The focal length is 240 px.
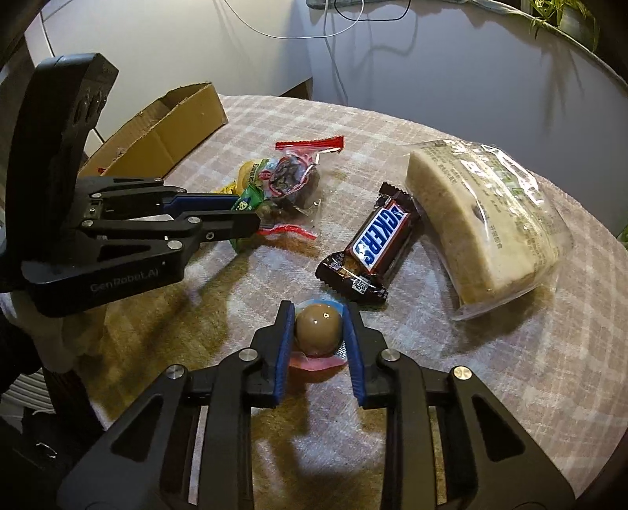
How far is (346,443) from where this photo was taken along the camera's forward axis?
0.300 feet

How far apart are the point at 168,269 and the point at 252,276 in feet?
0.22

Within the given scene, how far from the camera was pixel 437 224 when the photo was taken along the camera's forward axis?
12.9 cm

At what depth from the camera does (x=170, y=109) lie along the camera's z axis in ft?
1.05

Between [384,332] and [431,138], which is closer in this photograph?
[384,332]

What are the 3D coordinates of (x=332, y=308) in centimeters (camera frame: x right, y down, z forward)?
(0.9, 3.1, 12.2)

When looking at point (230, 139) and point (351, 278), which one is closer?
point (351, 278)

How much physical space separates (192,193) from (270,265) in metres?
0.07

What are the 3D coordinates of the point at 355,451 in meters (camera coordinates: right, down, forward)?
(0.020, 0.102, 0.088)

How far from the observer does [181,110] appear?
0.707 feet

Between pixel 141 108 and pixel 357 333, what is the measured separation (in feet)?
1.71

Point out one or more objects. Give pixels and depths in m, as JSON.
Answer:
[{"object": "Snickers", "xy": [373, 239], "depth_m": 0.132}, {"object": "brown ball candy", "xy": [317, 328], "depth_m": 0.112}]

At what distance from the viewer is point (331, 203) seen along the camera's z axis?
176 millimetres

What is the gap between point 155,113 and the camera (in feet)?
1.00

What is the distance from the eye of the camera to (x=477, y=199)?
0.11 meters

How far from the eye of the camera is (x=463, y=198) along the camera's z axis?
109 millimetres

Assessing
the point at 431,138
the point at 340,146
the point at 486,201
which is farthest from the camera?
the point at 431,138

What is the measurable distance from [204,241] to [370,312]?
0.10 m
